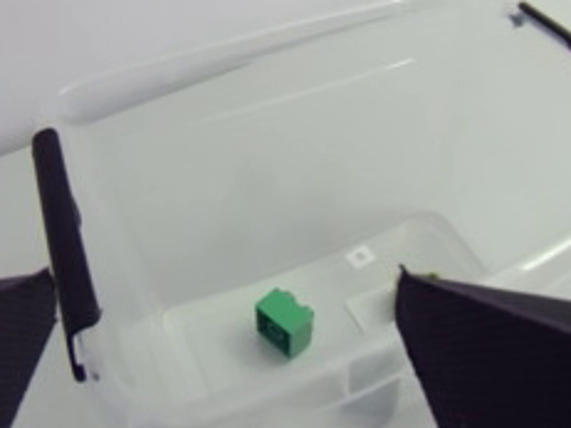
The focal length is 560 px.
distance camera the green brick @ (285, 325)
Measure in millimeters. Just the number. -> 332
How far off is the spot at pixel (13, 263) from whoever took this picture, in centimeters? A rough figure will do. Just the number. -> 40
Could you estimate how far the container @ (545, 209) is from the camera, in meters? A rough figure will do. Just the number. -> 0.33
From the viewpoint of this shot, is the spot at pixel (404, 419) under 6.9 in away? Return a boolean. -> false
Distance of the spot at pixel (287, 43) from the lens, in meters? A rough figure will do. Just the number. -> 0.29
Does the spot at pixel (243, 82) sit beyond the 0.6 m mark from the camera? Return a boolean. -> false
